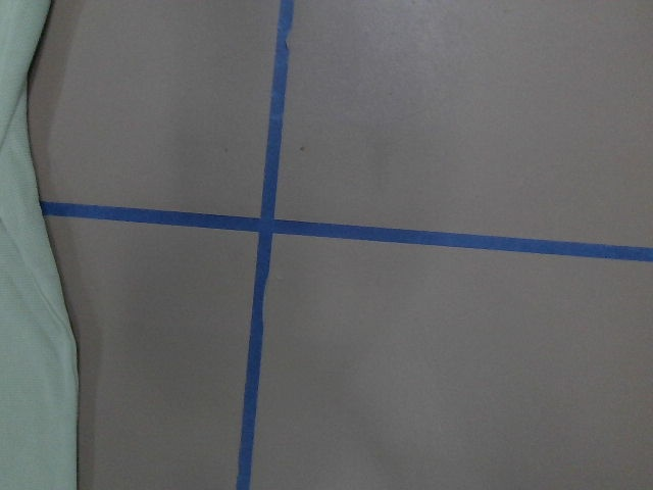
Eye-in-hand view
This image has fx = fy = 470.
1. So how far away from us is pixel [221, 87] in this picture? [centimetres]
Looks like 33.9 centimetres.
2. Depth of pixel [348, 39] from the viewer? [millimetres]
It's about 337 millimetres away.
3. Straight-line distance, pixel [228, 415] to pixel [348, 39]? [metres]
I'd say 0.285 metres.
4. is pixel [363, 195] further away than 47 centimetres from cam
no
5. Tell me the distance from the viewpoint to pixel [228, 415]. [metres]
Its depth is about 0.343 metres.
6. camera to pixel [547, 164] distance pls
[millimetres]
Depth: 338 millimetres.
